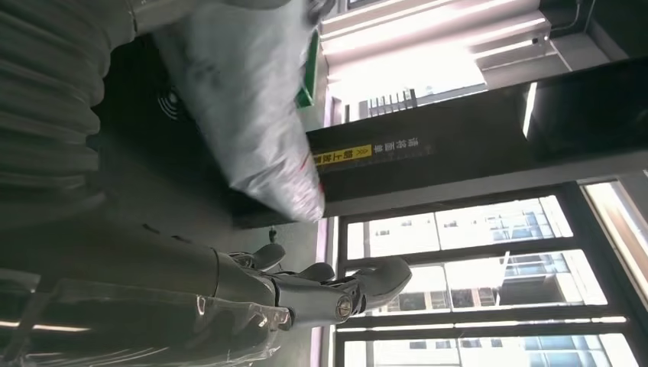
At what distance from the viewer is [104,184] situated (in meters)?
0.302

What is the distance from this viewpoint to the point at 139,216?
0.334 metres

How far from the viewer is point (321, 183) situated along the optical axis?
1.529 ft

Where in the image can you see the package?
[245, 107]
